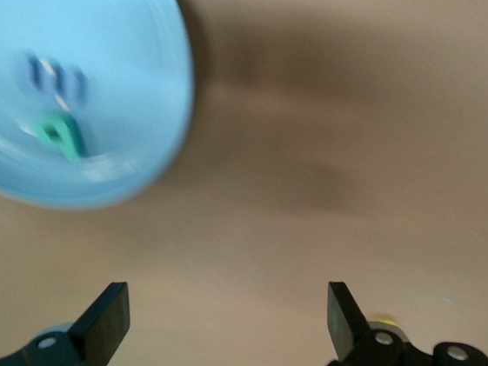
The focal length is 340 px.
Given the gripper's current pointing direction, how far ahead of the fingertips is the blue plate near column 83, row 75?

4.8 cm

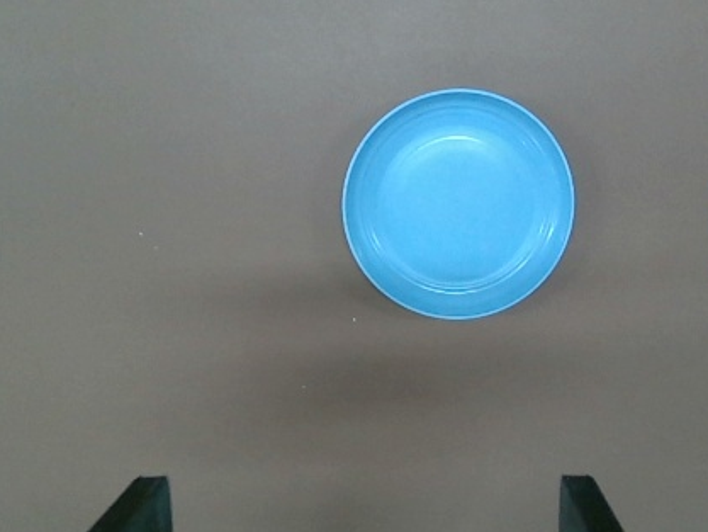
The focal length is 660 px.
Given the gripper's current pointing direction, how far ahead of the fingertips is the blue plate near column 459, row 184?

42.2 cm

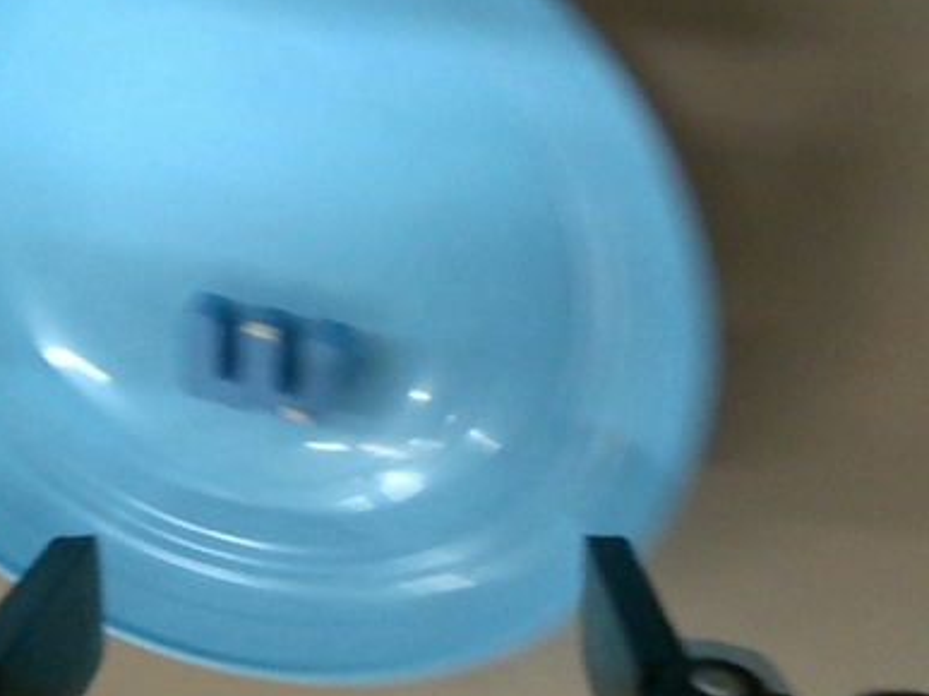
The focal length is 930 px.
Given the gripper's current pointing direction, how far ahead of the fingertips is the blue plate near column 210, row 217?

3.6 cm

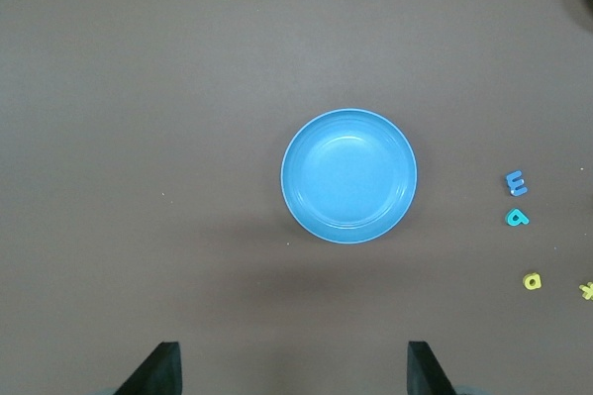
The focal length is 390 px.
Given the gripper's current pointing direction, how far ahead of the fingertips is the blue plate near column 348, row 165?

41.9 cm

